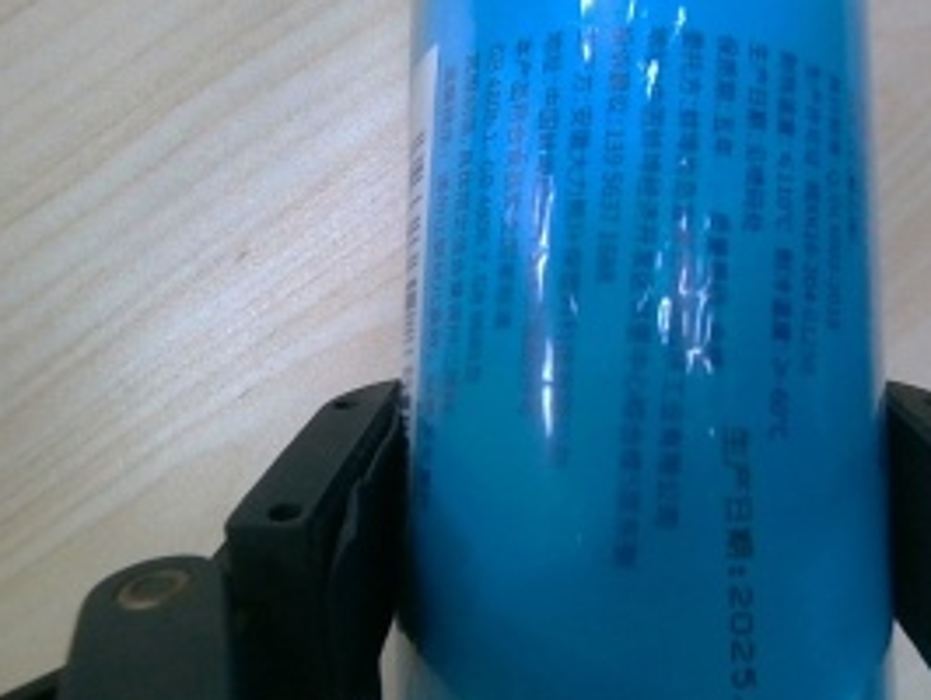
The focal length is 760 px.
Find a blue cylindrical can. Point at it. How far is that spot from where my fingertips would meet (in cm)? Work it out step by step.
Where the fingertips would meet: at (625, 435), depth ~ 11.4 cm
Blue cylindrical can: at (649, 603), depth ~ 6.8 cm
Ahead = object depth - fingertip depth = 6.8 - 11.4 = -4.6 cm
Right of the fingertips ~ -0.2 cm
Down from the fingertips ~ 1.2 cm
Distance = sqrt(ahead**2 + right**2 + down**2) = sqrt((-4.6)**2 + (-0.2)**2 + 1.2**2) = 4.8 cm
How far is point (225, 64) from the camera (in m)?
0.144
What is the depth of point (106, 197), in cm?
14.3
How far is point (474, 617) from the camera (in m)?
0.072
